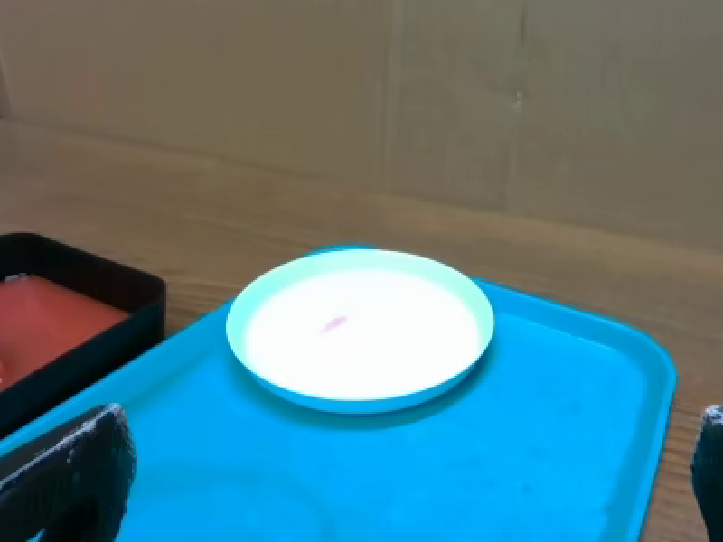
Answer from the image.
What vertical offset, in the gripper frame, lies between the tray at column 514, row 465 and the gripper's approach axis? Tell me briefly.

Jog 183 millimeters down.

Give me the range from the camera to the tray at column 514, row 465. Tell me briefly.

That's 320 millimeters.

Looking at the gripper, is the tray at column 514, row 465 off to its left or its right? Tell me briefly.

From what I can see, right.

